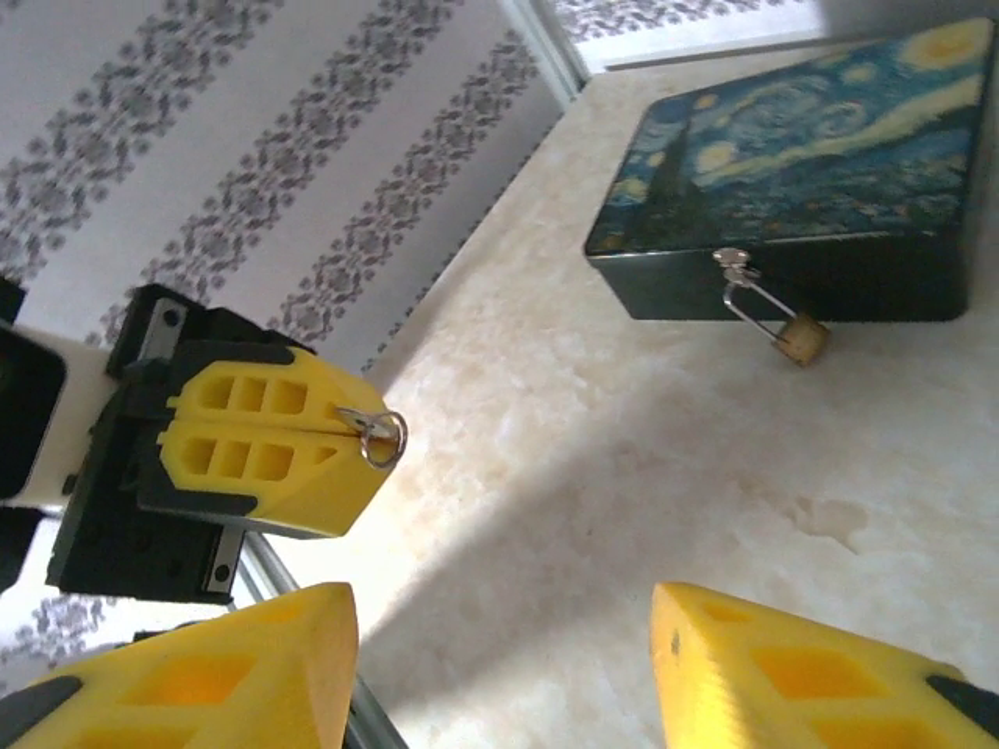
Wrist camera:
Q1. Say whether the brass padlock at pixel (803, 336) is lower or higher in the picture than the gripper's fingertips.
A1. higher

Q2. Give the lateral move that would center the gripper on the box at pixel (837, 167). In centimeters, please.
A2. right: 21.1 centimeters

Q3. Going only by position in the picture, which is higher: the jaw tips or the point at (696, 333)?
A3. the point at (696, 333)

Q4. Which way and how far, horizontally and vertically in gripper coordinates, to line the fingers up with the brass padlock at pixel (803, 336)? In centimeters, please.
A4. right: 20.2 centimeters, down: 7.7 centimeters

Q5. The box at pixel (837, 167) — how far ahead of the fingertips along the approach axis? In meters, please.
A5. 0.329 meters

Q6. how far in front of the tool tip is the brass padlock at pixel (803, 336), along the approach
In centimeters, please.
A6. 30.9 centimeters

